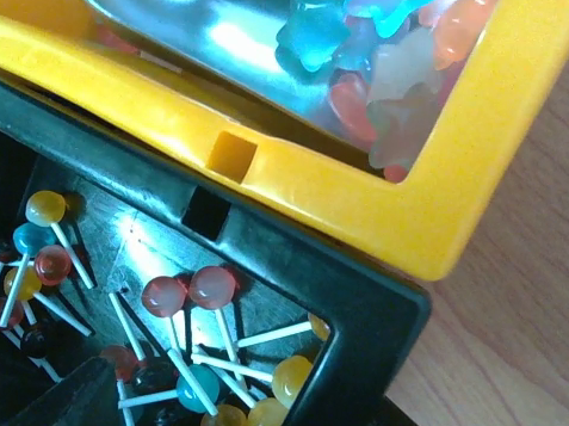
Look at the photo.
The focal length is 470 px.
* **Image up/down needed from the gripper axis for the yellow bin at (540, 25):** Up
* **the yellow bin offset from gripper (L/R):** Right by 3.8 cm
